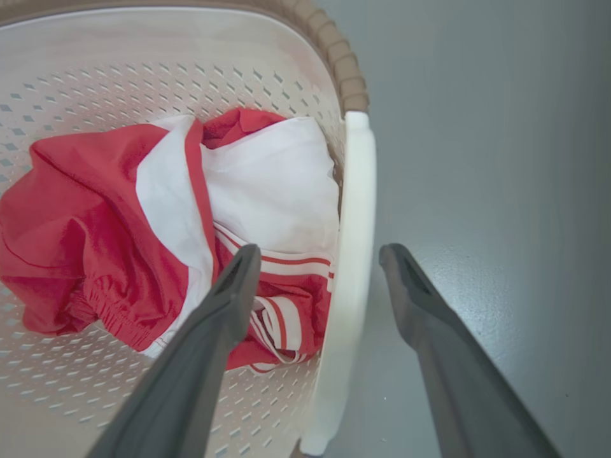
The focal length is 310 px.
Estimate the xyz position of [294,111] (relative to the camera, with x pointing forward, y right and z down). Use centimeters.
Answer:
(19.2, -0.6, -7.3)

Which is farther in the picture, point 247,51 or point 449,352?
point 247,51

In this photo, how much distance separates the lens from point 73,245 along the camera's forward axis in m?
0.209

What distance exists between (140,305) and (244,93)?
0.505 feet

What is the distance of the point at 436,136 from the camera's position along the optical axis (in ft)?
0.785

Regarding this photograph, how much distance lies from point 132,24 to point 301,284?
183 millimetres

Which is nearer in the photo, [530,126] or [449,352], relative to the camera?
[449,352]

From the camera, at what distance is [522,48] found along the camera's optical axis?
230 millimetres

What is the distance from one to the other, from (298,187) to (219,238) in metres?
0.064

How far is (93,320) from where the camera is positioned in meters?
0.247

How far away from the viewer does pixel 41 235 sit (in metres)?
0.200

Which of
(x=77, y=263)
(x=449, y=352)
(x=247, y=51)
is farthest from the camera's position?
(x=77, y=263)

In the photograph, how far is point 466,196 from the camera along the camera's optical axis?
234 mm

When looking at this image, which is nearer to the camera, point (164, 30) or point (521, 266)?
point (164, 30)

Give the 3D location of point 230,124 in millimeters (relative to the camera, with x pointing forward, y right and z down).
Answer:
(214, -51, -72)

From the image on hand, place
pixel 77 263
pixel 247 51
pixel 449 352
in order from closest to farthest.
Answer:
1. pixel 449 352
2. pixel 247 51
3. pixel 77 263

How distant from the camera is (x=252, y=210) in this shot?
0.671 feet

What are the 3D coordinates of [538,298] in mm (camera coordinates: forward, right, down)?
(218, 167, 50)

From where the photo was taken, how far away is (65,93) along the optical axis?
22.1 cm

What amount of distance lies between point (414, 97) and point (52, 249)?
28.1 centimetres

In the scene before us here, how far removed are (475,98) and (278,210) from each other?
0.576ft

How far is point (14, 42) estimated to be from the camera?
181 millimetres

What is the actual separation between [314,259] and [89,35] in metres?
0.192
